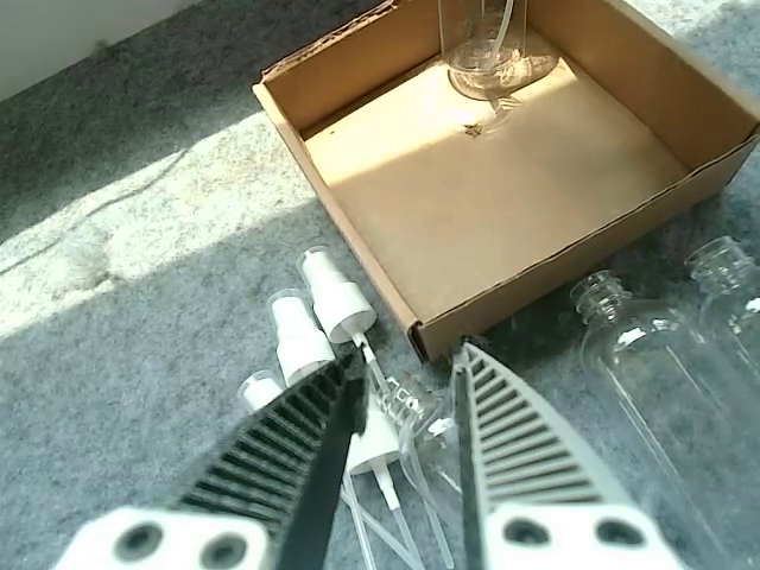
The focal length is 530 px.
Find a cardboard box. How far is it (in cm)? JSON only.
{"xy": [499, 201], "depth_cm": 24.7}
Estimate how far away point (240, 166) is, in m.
0.29
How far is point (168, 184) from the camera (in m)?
0.30
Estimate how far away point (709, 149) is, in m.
0.22
